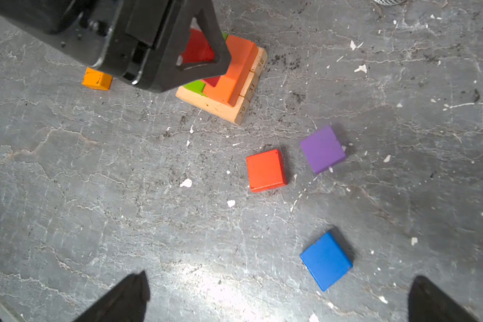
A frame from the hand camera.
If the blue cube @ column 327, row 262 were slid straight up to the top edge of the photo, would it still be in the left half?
No
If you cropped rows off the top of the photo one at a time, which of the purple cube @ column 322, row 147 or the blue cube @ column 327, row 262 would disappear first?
The purple cube
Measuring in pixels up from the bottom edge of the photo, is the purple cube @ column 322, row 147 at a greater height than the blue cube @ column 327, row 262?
Yes
